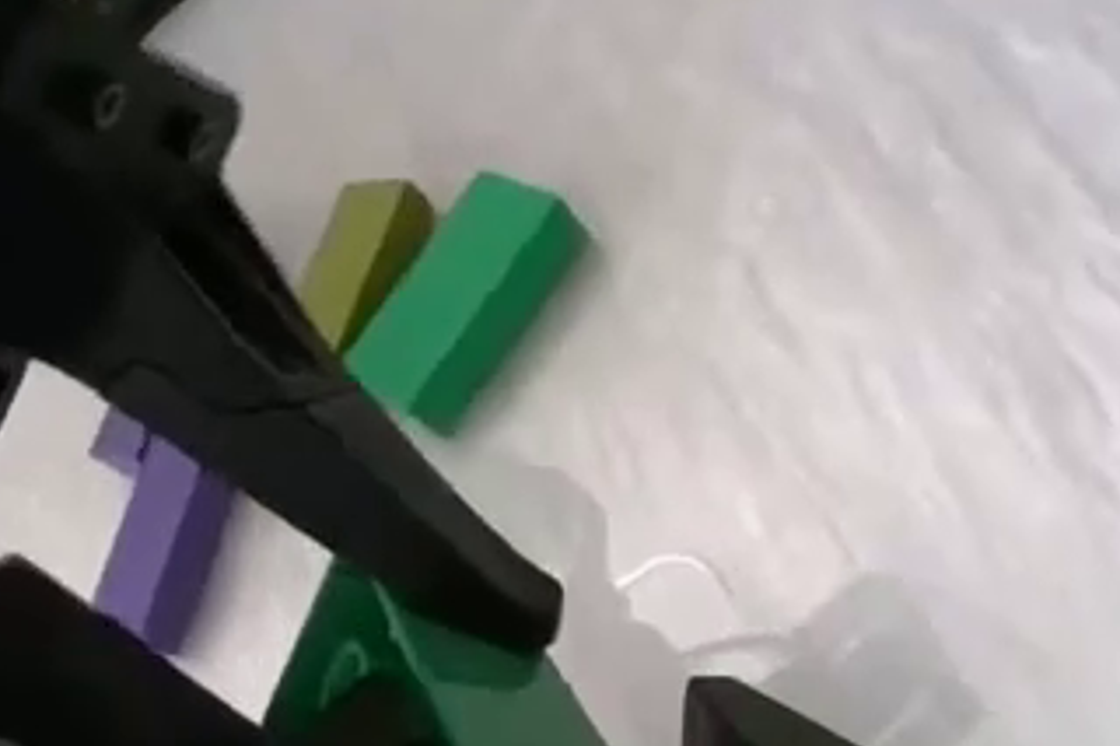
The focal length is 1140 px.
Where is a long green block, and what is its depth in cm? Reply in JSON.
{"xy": [505, 250], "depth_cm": 26.2}
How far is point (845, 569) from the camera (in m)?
0.202
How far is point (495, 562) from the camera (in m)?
0.119
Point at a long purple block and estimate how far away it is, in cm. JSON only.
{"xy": [176, 509], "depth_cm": 29.8}
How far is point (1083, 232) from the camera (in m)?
0.201
